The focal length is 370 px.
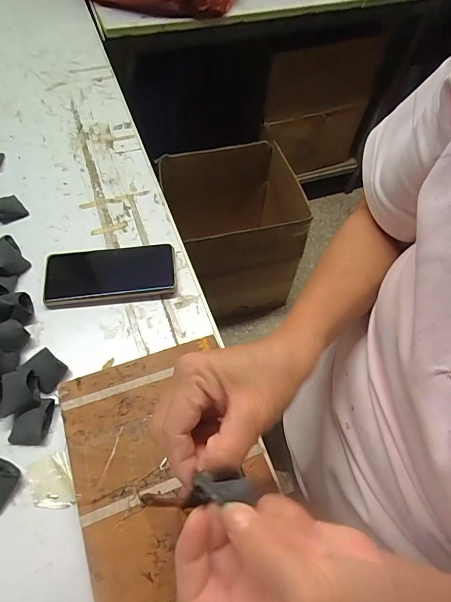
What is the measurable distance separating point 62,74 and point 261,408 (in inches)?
30.62

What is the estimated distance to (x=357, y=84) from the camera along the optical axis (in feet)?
4.05

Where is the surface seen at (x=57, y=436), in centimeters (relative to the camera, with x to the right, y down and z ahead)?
(-17.2, 13.9, 38.1)

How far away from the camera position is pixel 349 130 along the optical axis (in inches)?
54.65

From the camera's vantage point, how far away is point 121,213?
548 mm

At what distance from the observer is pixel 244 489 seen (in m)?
0.20

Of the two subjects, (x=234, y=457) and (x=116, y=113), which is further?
(x=116, y=113)

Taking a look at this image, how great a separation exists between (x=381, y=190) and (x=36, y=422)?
15.43 inches

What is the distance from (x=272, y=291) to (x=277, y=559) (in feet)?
3.65

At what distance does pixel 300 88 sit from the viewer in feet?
4.00

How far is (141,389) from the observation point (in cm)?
40.0

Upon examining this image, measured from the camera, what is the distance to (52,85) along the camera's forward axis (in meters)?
0.68

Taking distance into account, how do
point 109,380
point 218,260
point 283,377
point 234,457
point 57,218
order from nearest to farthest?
1. point 234,457
2. point 283,377
3. point 109,380
4. point 57,218
5. point 218,260

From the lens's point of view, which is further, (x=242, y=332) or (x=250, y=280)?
(x=242, y=332)

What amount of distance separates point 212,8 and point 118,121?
41.0 cm

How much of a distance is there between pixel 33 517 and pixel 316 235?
142.3cm

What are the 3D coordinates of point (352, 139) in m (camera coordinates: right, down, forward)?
(0.490, -0.621, 1.437)

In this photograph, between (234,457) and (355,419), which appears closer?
(234,457)

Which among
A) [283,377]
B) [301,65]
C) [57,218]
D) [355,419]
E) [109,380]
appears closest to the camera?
[283,377]

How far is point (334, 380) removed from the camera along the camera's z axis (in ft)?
1.11

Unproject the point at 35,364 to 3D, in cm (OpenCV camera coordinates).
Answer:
(-20.9, 6.9, 40.9)

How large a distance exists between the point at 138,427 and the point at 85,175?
0.41m

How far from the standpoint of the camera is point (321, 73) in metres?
1.18
